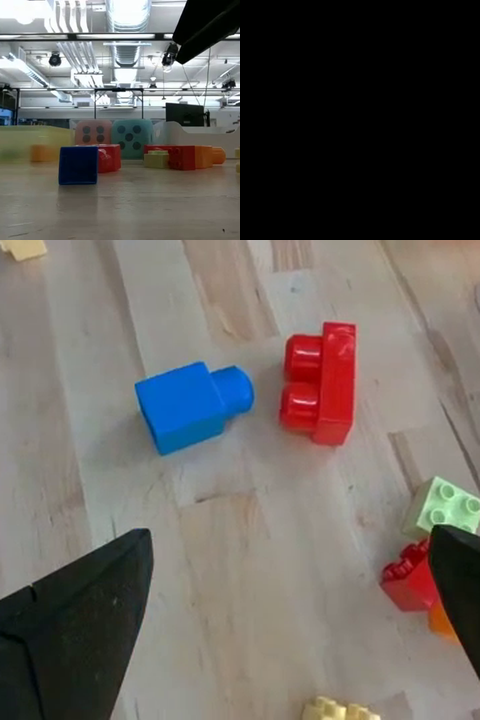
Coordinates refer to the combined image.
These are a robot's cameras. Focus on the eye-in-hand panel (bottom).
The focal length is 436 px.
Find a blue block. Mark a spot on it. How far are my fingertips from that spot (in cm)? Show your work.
Where the fingertips would meet: at (303, 551), depth ≈ 10.9 cm
Blue block: at (190, 404), depth ≈ 21.8 cm
Forward = object depth − fingertip depth = 21.8 − 10.9 = 10.9 cm
Right of the fingertips ≈ -4.7 cm
Down from the fingertips ≈ -5.5 cm
Total distance = √(forward² + right² + down²) = √(10.9² + (-4.7)² + (-5.5)²) = 13.1 cm
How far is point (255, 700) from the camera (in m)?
0.209
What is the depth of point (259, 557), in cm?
23.0
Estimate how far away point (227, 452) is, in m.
0.246
